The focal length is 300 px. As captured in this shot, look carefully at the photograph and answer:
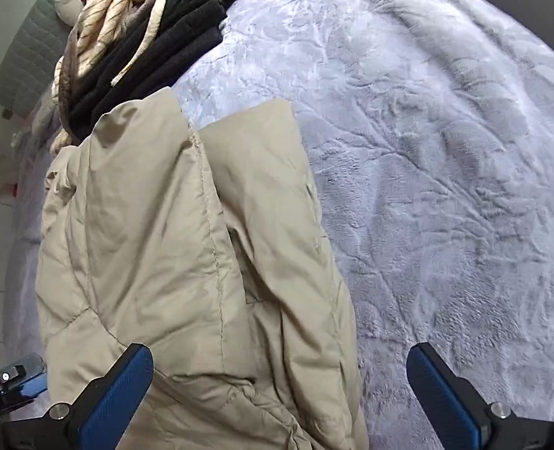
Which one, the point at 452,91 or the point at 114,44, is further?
the point at 114,44

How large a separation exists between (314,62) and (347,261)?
18.8 centimetres

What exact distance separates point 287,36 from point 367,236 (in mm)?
238

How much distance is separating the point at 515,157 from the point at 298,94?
0.604 feet

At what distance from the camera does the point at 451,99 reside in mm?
172

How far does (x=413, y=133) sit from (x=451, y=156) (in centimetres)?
3.3

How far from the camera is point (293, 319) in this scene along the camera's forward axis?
0.155m

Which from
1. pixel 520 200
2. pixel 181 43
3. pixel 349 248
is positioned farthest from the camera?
pixel 181 43

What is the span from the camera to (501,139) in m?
0.145

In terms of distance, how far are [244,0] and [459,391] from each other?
1.655ft

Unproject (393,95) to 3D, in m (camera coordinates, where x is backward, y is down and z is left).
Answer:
(-0.200, -0.099, -0.086)

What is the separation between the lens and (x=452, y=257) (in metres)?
0.154

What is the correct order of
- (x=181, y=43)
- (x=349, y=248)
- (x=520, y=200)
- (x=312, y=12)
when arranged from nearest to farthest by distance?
1. (x=520, y=200)
2. (x=349, y=248)
3. (x=312, y=12)
4. (x=181, y=43)

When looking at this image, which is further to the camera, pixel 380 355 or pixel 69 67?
pixel 69 67

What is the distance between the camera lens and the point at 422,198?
0.174 m

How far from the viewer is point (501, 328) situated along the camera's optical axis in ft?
0.403

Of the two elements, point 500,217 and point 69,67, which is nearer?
point 500,217

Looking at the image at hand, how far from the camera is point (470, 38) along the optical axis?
0.170 m

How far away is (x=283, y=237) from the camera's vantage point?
6.70 inches

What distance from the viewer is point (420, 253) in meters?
0.167

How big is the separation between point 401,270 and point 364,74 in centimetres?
15.9

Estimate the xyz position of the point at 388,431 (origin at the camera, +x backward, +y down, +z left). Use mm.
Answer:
(-142, 123, -68)

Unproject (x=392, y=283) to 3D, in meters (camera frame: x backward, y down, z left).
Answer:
(-0.172, 0.034, -0.071)
